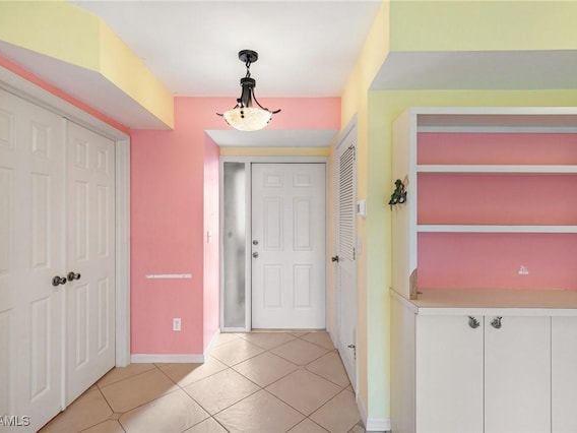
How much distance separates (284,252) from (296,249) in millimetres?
137

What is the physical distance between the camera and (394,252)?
1736mm

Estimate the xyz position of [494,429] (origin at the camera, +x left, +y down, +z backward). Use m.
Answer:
(-1.02, 1.05, -1.40)

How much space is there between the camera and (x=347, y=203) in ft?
8.13

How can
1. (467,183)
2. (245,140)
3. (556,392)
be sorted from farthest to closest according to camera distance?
1. (245,140)
2. (467,183)
3. (556,392)

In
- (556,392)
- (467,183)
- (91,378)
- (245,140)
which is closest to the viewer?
(556,392)

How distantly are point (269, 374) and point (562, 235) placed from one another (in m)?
2.33

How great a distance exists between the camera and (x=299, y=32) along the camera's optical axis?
1644mm

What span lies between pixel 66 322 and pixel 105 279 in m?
0.47

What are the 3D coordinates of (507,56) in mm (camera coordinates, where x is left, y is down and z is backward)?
(-1086, -795, -1409)

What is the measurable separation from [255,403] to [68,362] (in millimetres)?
1369

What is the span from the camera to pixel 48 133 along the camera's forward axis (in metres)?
1.80

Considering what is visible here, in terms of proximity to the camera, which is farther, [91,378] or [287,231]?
[287,231]

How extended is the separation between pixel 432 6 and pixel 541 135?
44.7 inches

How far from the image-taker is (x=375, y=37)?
1.55 m

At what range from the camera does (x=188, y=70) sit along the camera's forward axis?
2100 millimetres

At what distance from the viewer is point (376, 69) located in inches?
61.3

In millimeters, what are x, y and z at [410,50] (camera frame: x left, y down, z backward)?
(-585, -796, -1353)

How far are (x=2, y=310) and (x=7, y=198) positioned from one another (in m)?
0.60

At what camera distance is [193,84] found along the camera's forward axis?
233 centimetres

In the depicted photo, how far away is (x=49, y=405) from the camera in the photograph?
5.95ft
